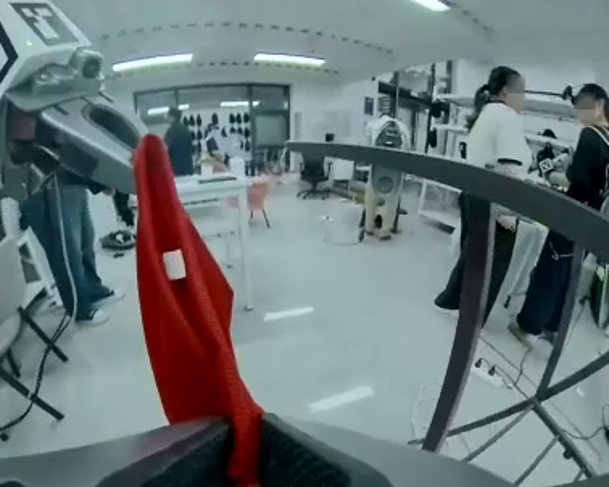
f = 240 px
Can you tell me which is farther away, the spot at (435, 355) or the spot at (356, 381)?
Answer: the spot at (435, 355)
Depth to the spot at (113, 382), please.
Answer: 0.79 m
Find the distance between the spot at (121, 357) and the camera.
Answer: 0.95 m
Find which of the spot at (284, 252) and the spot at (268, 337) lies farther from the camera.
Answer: the spot at (284, 252)
